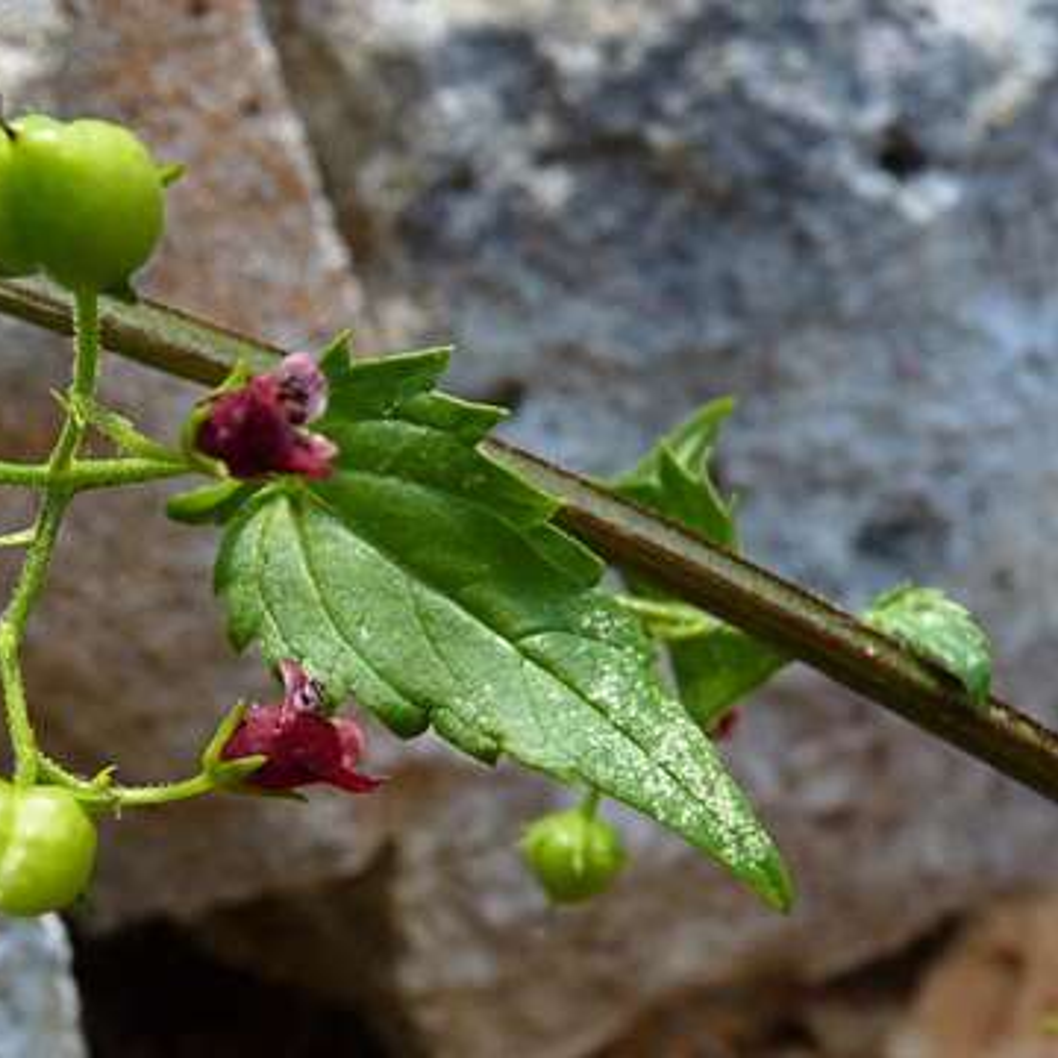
depth from camera for the green seed capsule at column 66, row 201
Report lengths in inches. Roughly is fine.
=> 4 inches
What is the distance between the camera and the red-purple flower at column 301, row 742 (inches)? Roughly is fine.
=> 4 inches
What's the depth to the green leaf at column 468, row 609 (inches)? Roughly is fine.
=> 4 inches
Say whether the spot at pixel column 556, row 653 is located less than 2 inches from the camera that shot this.
=> No
